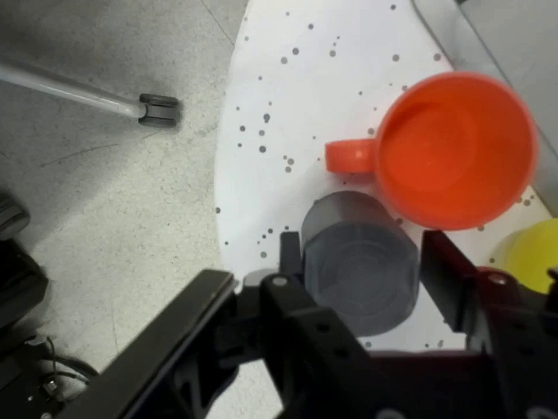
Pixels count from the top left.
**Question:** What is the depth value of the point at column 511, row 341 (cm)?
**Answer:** about 9.1 centimetres

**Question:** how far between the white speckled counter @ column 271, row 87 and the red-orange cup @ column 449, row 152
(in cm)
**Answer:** about 8.4 centimetres

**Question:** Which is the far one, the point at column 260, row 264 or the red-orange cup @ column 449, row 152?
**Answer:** the point at column 260, row 264

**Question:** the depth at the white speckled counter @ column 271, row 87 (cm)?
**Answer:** about 19.6 centimetres

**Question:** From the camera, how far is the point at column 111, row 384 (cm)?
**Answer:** about 8.6 centimetres

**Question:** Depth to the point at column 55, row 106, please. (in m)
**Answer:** about 0.800 metres

